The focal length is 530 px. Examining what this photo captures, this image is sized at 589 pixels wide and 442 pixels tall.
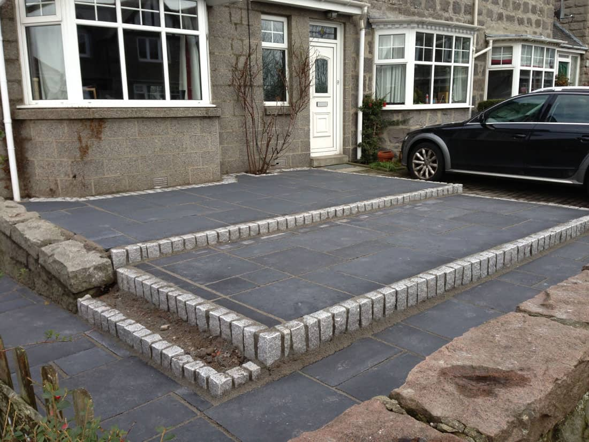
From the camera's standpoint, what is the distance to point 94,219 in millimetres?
6383

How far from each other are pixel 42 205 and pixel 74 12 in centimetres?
278

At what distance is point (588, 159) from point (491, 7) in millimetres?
9322

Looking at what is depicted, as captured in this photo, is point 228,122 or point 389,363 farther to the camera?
point 228,122

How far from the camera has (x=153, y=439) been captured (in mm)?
2723

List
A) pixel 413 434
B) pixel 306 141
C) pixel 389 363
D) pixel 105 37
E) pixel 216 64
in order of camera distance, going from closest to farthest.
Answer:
pixel 413 434 < pixel 389 363 < pixel 105 37 < pixel 216 64 < pixel 306 141

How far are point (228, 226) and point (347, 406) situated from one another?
10.9ft

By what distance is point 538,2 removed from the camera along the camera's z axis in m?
17.5

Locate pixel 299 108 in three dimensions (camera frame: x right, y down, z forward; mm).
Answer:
(104, -2308, 10898)

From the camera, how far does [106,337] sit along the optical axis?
4.14 m

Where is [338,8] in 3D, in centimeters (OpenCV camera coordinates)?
(93, -448, 1119)

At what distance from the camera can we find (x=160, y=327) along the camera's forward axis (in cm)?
399

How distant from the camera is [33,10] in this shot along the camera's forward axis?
7.60 meters

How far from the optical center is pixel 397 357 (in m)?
3.48

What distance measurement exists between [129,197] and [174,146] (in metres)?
1.31

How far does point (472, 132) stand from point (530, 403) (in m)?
7.97

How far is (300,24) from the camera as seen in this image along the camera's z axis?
10.8 meters

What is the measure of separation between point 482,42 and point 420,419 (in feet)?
50.4

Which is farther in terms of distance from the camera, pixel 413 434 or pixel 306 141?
pixel 306 141

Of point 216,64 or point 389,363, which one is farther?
point 216,64

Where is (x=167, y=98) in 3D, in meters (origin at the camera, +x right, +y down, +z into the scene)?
(-2.07, -2.00, 8.70)

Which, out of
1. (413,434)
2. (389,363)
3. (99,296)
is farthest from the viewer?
(99,296)

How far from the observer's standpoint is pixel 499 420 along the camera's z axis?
1988 mm
